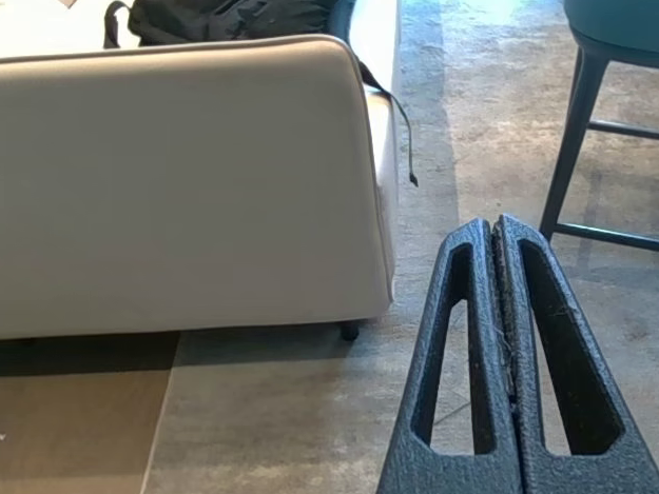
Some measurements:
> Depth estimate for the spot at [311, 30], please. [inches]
47.6 in.
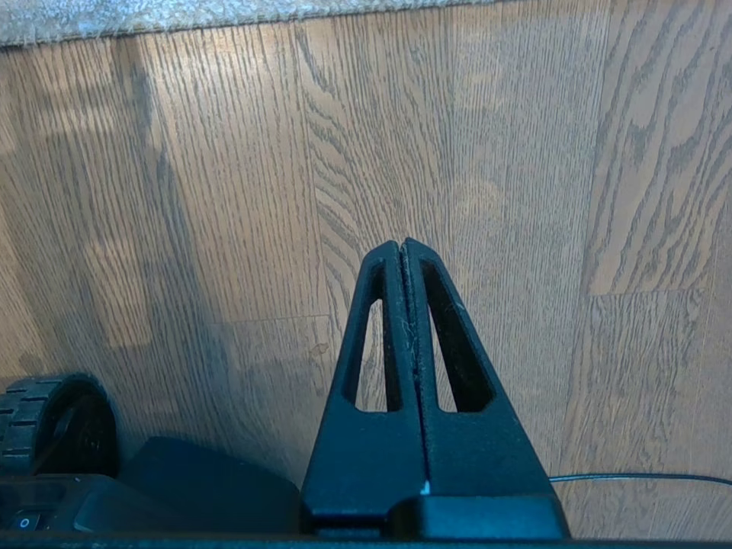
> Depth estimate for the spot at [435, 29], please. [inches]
15.5 in.
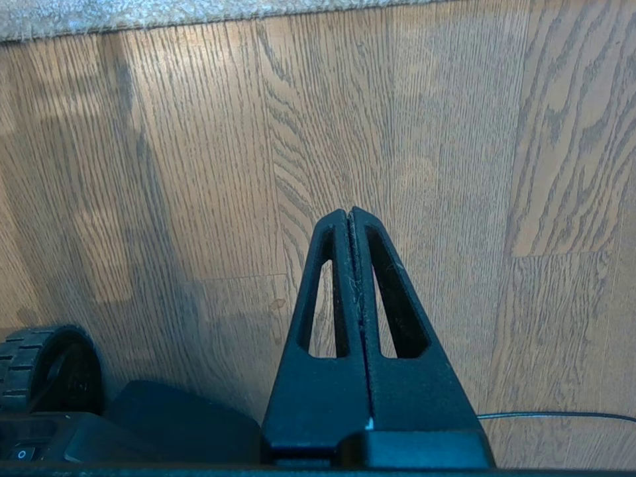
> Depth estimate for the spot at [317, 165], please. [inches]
17.6 in.
